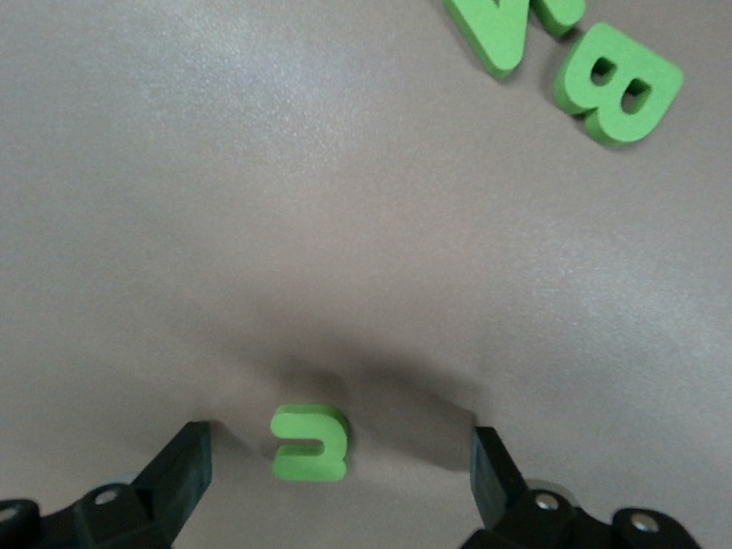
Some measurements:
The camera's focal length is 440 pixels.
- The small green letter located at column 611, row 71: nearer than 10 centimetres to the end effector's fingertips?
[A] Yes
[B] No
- [B]
